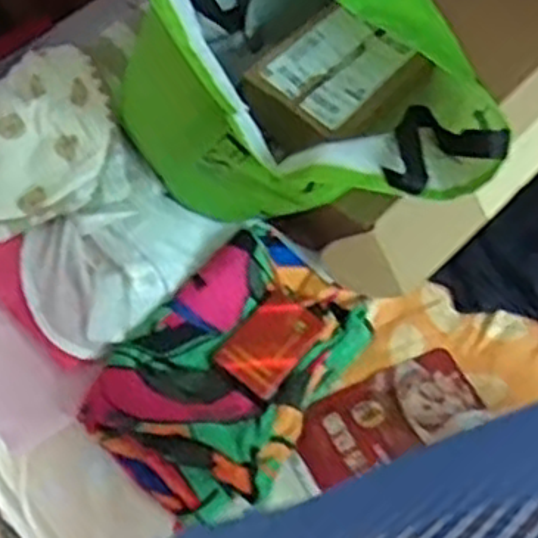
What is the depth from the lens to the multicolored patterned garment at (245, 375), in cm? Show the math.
Edges: (304, 264), (143, 490)
True size parallel to the image plane ~ 22.9 cm
Size in pixels = sqrt((304 - 143)**2 + (490 - 264)**2) = 277 px
Focal length ~ 910 px
Distance = focal length * true size / size in pixels = 910 * 22.9 / 277 = 75.2 cm
